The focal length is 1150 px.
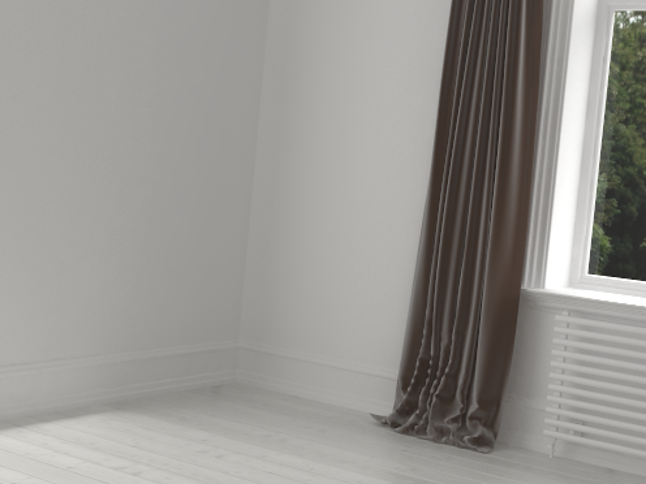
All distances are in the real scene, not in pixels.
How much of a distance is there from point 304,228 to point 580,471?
1734 mm

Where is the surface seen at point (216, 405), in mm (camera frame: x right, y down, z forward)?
(-479, 735, 5192)

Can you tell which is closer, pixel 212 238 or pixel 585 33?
pixel 585 33

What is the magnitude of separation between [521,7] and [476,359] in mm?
1504

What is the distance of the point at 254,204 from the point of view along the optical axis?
5.76m

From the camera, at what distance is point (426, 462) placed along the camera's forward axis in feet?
14.9

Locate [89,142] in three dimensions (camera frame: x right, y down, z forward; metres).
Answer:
(-0.97, -0.41, 4.74)

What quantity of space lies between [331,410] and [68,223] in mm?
1529

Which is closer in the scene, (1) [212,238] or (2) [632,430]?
(2) [632,430]

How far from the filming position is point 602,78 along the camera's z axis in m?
5.18

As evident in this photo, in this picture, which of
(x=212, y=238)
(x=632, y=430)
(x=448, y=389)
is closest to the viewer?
(x=632, y=430)

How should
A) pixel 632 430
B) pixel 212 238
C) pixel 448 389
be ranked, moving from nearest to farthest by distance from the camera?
pixel 632 430, pixel 448 389, pixel 212 238

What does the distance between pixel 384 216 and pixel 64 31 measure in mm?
1715

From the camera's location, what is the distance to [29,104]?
14.5ft

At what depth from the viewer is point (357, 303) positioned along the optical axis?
5447 millimetres

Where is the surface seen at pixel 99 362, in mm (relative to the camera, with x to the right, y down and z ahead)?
(-961, 519, 4927)

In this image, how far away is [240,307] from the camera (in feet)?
19.0

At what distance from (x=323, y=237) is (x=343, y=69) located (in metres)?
0.80

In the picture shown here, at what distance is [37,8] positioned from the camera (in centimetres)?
441

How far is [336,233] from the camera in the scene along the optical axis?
18.1ft

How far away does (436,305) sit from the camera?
508cm

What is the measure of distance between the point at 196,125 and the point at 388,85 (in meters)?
0.91

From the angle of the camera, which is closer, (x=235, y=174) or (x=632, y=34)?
(x=632, y=34)
